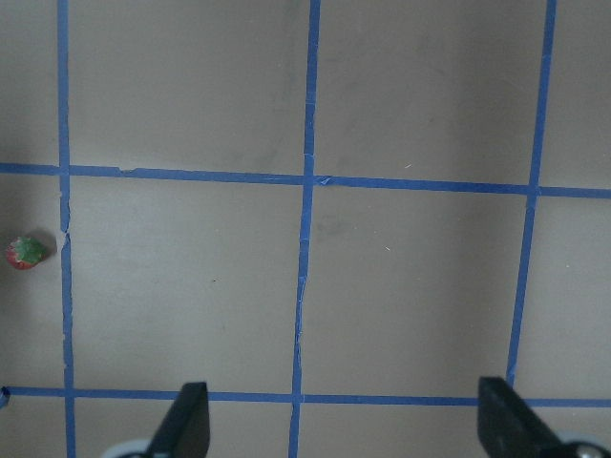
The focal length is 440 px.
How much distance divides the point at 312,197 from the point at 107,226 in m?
0.210

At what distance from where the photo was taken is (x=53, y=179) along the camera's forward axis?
43.9 cm

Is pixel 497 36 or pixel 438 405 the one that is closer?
pixel 497 36

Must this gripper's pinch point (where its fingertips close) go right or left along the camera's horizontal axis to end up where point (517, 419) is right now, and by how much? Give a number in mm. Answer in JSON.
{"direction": "right", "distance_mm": 44}

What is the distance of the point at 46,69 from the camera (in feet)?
1.390

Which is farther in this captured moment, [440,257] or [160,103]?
[440,257]

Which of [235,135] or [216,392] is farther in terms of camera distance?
[216,392]

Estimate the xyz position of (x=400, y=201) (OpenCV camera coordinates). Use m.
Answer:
(0.096, -0.030, 0.457)

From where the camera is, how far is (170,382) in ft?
1.558

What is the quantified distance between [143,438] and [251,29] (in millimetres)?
443

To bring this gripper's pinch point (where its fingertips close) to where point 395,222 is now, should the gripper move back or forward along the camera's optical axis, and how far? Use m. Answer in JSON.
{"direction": "forward", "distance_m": 0.299}

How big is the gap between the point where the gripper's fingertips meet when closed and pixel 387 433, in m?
0.383

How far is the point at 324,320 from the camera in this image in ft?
1.549

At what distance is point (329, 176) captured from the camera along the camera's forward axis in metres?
0.450

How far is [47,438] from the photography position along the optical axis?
0.478 meters

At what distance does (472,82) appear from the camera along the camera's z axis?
442 mm

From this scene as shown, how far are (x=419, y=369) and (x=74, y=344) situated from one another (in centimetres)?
36.9

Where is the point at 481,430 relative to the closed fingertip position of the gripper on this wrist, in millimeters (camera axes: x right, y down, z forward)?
(45, 8, -15)

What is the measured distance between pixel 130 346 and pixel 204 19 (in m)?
0.339

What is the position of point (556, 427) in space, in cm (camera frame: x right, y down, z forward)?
(28.3, 22.5, 50.2)

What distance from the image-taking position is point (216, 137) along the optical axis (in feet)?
1.443

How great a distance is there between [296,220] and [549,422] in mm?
368

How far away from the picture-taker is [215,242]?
1.493 feet

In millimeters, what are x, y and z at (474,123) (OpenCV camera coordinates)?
(170, -108, 448)

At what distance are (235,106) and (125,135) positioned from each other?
11.2cm
